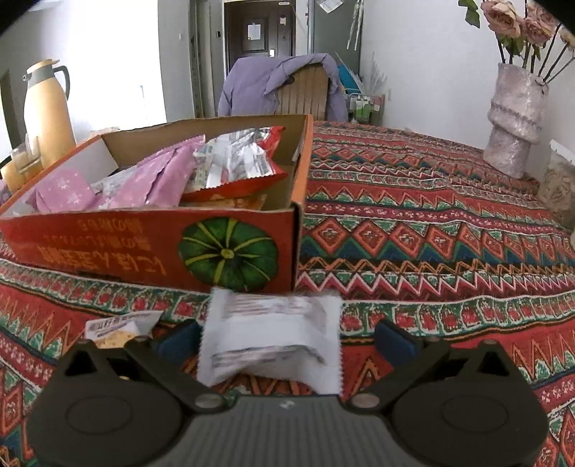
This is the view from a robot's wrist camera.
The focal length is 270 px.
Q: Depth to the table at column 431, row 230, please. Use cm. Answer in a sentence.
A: The camera depth at the table at column 431, row 230 is 23.3 cm.
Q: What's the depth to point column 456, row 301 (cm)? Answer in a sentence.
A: Point column 456, row 301 has a depth from the camera of 16.7 cm.
